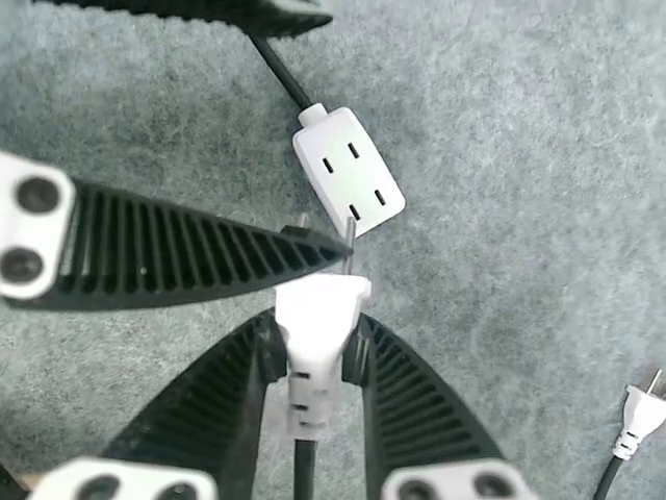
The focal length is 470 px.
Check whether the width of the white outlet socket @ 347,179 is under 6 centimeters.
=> yes
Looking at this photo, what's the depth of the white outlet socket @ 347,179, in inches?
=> 7.9 inches
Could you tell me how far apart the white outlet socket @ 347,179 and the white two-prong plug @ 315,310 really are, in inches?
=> 3.5 inches
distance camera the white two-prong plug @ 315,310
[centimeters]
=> 12.5 centimeters
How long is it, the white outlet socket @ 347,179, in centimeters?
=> 5.9 centimeters
